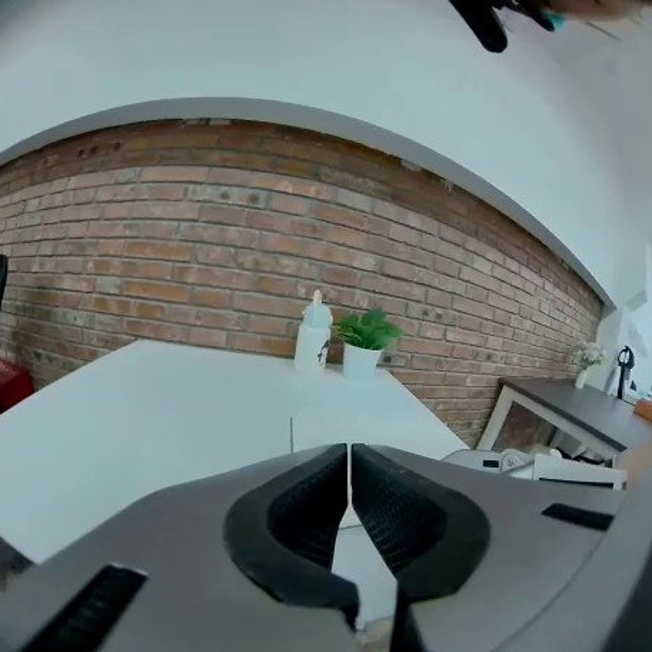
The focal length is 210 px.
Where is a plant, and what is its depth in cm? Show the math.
Position in the image: (371, 332)
Edges: (341, 336), (395, 325)
Span in the image = sqrt((395 - 341)^2 + (336 - 325)^2) = 55 px
True span ≈ 15.0 cm
Depth = focal length * true span / span in the image = 210 * 15.0 / 55 = 57.3 cm
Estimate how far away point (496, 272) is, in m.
0.79
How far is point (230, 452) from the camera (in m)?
0.26
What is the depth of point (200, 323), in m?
0.57
